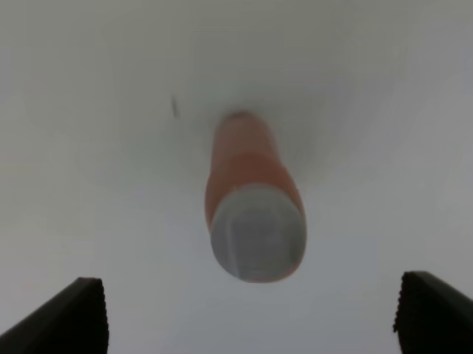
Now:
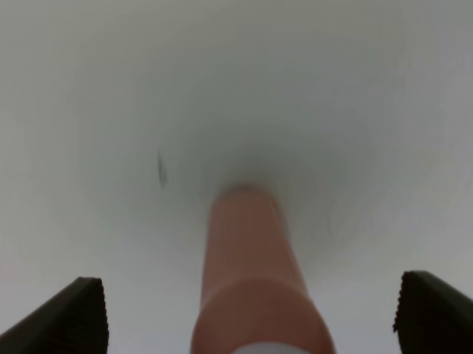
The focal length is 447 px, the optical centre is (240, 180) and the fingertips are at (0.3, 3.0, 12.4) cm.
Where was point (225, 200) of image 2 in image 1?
[226, 124]
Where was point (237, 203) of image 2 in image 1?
[236, 123]
